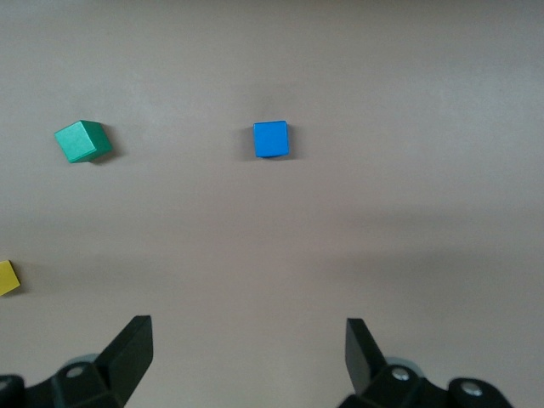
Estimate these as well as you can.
Operator: the block located at [83, 142] less than 0.25 meters from the end effector fingertips
Robot: no
